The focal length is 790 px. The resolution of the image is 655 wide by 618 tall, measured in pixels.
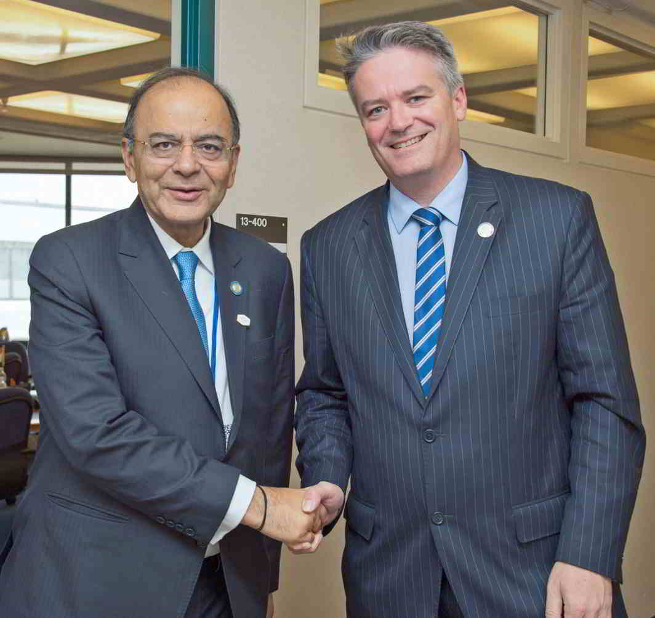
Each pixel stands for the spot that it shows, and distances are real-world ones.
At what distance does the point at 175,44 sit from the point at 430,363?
1.52 m

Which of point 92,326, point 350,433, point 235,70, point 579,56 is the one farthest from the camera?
point 579,56

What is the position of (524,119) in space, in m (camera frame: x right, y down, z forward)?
(0.96, -0.92, 3.86)

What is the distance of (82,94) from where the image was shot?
9.12ft

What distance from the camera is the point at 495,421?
5.38 ft

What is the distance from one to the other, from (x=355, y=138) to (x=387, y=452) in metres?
1.63

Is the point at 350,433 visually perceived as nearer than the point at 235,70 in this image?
Yes

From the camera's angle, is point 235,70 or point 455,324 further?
point 235,70

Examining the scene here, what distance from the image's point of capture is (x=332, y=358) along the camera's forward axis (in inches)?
76.5

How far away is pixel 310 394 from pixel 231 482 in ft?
1.44

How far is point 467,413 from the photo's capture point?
164 cm

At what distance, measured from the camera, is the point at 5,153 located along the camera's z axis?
9.17ft

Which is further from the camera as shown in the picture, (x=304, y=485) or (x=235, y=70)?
(x=235, y=70)

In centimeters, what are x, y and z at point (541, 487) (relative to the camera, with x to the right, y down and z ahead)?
(45, 38, 167)

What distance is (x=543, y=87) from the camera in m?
3.91

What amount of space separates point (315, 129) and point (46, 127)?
0.96m

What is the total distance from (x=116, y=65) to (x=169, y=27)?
0.23 metres

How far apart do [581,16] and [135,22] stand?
2.36 m

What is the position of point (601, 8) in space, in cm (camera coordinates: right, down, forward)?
(139, -152, 401)

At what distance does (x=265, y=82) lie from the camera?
2703mm

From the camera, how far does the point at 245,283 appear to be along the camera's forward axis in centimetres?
185

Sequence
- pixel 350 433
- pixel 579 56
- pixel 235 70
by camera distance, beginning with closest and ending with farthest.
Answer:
pixel 350 433, pixel 235 70, pixel 579 56

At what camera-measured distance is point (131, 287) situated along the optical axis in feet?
5.43
